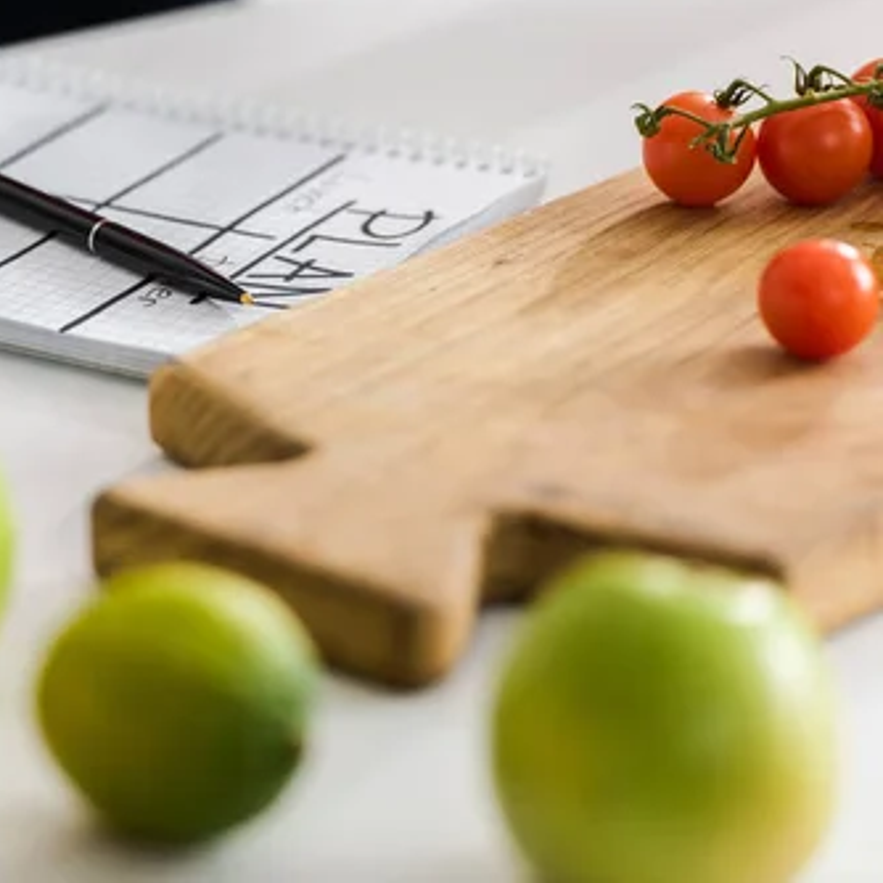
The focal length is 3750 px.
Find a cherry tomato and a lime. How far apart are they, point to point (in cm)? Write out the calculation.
Cherry tomato: at (818, 300), depth ≈ 85.1 cm
Lime: at (178, 701), depth ≈ 69.1 cm
Difference across the image ≈ 16.8 cm
Depth difference = 85.1 − 69.1 = 16.0 cm
Distance = √(difference across the image² + depth difference²) = √(16.8² + 16.0²) = 23.2 cm
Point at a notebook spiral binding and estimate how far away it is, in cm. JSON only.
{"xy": [202, 104], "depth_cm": 107.5}
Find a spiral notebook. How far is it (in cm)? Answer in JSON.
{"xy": [22, 120], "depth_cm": 107.2}
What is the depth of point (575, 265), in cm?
91.9
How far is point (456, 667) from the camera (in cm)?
77.0
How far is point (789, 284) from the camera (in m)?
0.86
